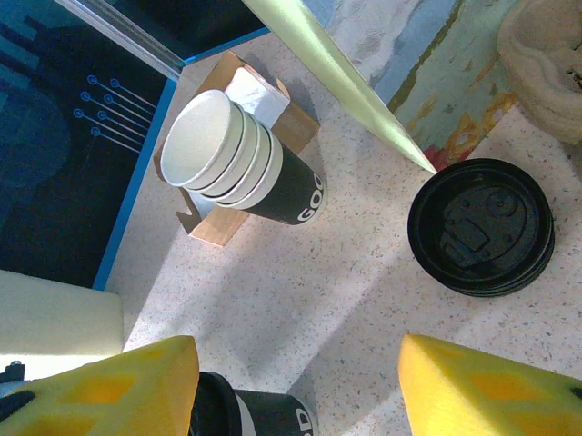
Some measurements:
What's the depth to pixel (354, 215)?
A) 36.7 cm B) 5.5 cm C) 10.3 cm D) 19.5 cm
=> A
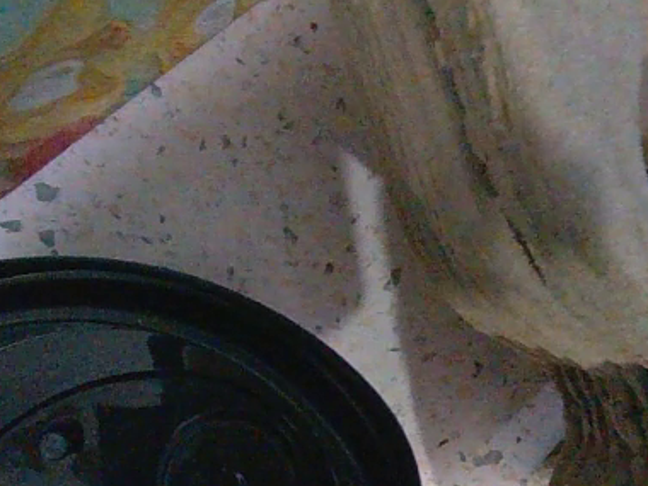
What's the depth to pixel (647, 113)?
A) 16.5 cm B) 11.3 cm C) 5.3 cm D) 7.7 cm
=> B
